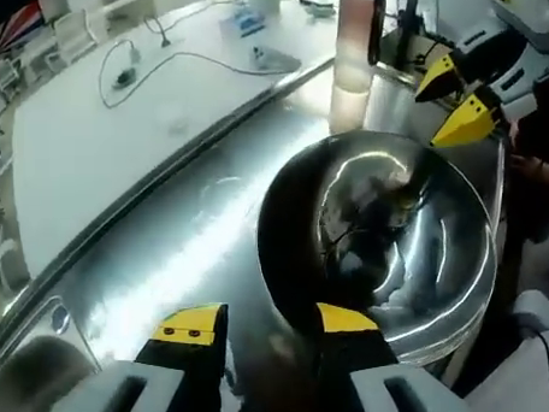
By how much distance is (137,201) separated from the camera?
0.960ft

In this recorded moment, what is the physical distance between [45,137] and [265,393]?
0.78m

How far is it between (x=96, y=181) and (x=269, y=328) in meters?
0.38

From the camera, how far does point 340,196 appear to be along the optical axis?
0.661 ft

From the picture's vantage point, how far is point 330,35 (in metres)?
0.68

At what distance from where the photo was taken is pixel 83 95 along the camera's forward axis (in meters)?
0.57

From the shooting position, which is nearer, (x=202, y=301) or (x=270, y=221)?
(x=270, y=221)

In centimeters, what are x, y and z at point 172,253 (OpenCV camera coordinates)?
(-10.9, 5.2, 25.8)

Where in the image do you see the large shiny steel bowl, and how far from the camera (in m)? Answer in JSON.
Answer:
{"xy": [384, 236], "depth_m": 0.214}

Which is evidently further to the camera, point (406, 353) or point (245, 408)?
point (245, 408)

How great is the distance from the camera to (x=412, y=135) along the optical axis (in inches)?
13.61

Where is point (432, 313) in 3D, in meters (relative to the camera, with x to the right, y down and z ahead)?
(0.117, 0.080, 0.149)

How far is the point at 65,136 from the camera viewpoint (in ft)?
1.52

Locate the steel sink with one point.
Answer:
(29, 369)

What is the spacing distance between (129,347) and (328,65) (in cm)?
56.5

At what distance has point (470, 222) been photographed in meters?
0.16

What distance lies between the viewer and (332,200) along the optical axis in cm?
19.9

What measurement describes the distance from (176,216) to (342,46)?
0.36m

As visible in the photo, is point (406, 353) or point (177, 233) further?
point (177, 233)
